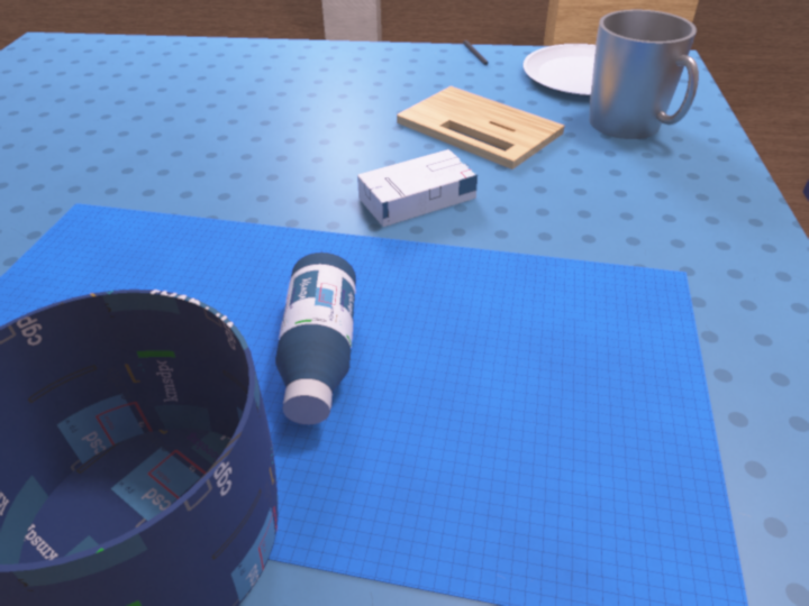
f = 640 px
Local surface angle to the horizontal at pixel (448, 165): 0°
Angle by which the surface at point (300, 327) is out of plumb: 74°
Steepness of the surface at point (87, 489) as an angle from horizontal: 0°
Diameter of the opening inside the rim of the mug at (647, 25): 89 mm
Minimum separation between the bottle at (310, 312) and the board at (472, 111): 253 mm
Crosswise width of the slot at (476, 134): 19 mm
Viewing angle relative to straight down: 47°
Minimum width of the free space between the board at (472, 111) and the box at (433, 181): 48 mm
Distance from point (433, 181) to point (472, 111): 185 mm
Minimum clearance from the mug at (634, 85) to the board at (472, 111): 38 mm
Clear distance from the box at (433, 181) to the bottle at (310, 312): 104 mm
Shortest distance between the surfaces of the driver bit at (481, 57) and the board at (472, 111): 98 mm
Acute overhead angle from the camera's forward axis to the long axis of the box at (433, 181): 63°
